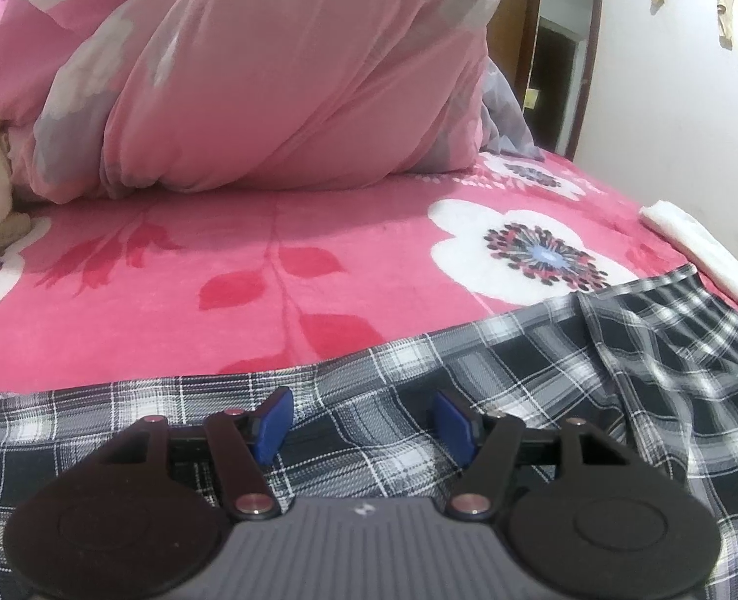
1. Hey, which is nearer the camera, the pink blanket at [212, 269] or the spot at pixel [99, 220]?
pink blanket at [212, 269]
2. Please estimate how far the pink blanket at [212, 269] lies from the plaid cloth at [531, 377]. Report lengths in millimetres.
219
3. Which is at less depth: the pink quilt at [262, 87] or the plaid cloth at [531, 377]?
plaid cloth
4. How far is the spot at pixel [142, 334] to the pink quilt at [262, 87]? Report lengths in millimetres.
191
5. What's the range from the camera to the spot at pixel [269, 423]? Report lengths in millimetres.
109
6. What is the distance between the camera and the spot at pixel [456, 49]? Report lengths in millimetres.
292
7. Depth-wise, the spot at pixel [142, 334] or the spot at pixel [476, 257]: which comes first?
spot at pixel [142, 334]
